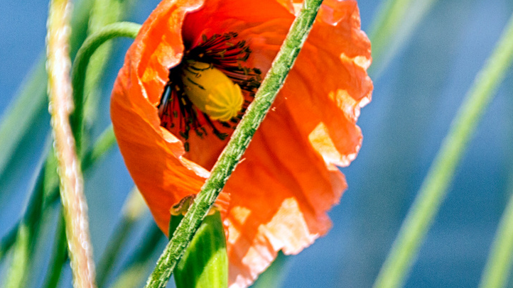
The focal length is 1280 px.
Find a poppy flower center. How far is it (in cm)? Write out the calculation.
Location: (208, 89)
Edge pixels: (176, 135), (241, 41)
Apparent size = sqrt((241 - 176)**2 + (135 - 41)**2) = 114 px
Real size ~ 1.6 cm
Distance = focal length * real size / apparent size = 1280 * 1.6 / 114 = 18.0 cm
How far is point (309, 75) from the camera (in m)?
0.16
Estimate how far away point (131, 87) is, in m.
0.14
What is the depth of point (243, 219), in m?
0.16
